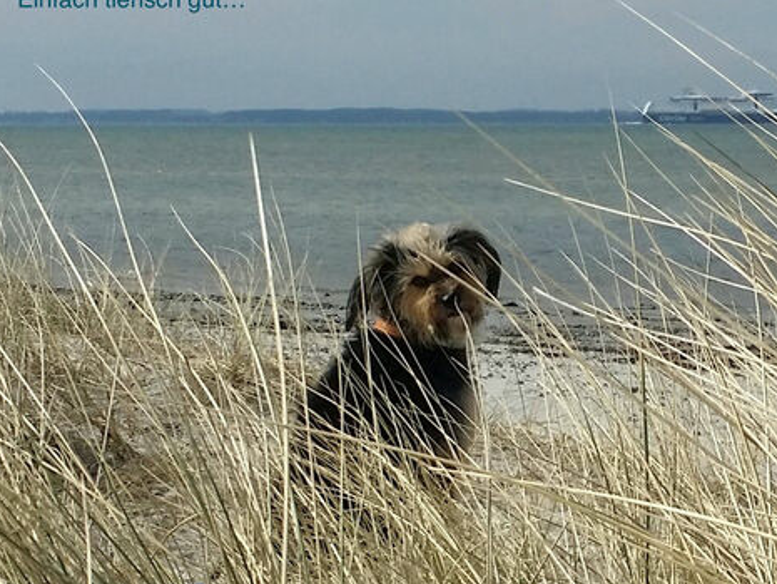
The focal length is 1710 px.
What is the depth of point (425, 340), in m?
2.242
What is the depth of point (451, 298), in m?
2.214
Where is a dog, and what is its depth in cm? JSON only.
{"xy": [410, 347], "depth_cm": 209.8}
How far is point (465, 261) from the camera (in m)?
2.218
